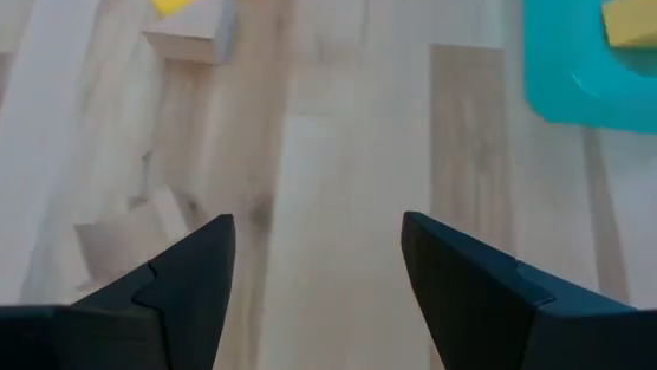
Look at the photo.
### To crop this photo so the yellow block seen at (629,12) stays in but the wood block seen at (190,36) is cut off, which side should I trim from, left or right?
Left

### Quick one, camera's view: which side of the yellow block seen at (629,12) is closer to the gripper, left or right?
Left

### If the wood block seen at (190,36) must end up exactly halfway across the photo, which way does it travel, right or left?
Right

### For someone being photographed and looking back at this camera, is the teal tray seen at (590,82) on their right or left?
Left

